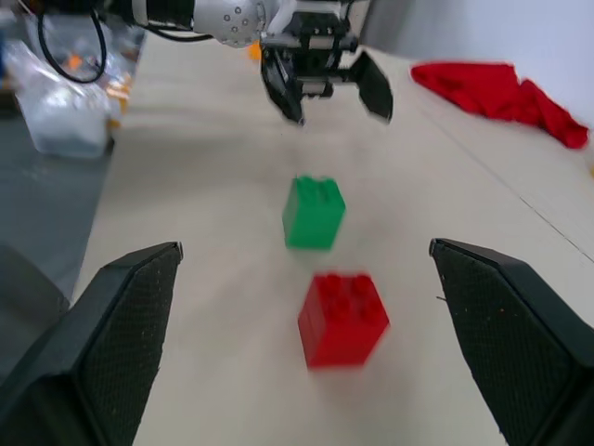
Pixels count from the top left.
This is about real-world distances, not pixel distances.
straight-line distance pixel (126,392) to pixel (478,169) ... 0.438 m.
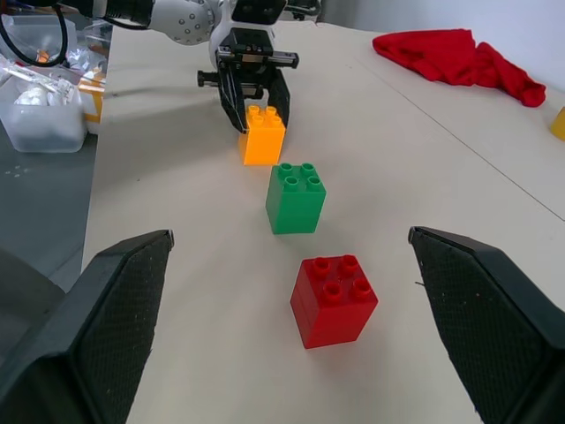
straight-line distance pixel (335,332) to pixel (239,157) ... 0.194 m.
